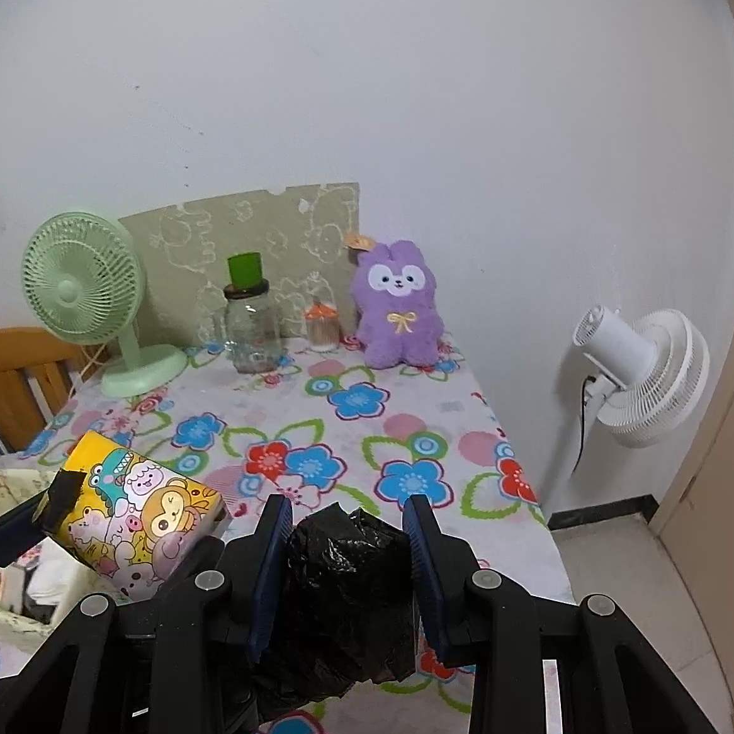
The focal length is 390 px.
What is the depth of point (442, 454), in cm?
42.8
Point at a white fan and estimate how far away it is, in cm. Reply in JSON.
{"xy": [648, 384], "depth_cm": 53.4}
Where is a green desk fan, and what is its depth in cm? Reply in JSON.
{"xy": [82, 271], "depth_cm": 42.1}
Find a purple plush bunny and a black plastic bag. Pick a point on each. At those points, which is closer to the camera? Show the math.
Purple plush bunny: at (393, 287), depth: about 58.1 cm
Black plastic bag: at (344, 628), depth: about 8.7 cm
Compare the depths: 8.7 < 58.1
Closer to the camera: black plastic bag
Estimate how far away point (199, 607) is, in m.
0.06
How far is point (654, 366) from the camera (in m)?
0.53
